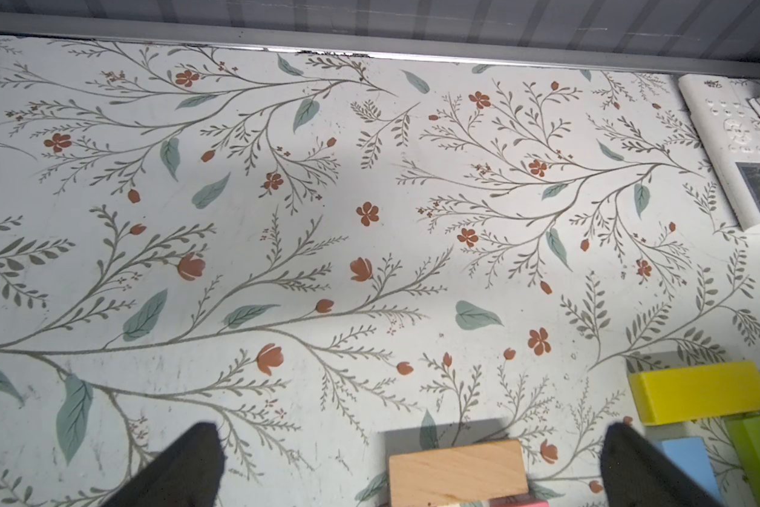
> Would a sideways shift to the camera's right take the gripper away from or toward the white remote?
toward
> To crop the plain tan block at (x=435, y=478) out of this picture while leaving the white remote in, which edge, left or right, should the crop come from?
left
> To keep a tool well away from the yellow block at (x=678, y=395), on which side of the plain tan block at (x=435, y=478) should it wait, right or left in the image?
left
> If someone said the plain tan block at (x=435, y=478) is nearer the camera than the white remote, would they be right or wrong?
right
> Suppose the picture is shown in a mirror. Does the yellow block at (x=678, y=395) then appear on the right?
no
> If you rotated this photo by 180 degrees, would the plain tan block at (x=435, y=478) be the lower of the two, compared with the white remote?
no
